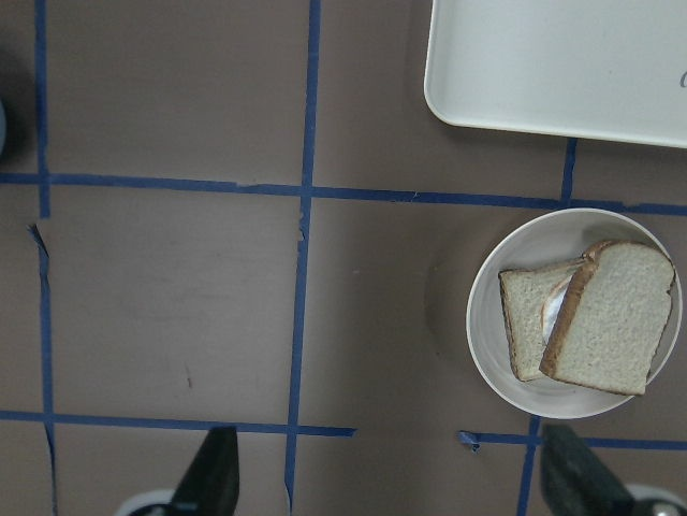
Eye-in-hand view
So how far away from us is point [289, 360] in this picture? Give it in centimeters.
48.3 cm
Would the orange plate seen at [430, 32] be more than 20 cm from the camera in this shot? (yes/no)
not in this picture
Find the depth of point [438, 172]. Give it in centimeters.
45.3 cm
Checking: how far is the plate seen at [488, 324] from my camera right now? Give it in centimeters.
47.2 cm
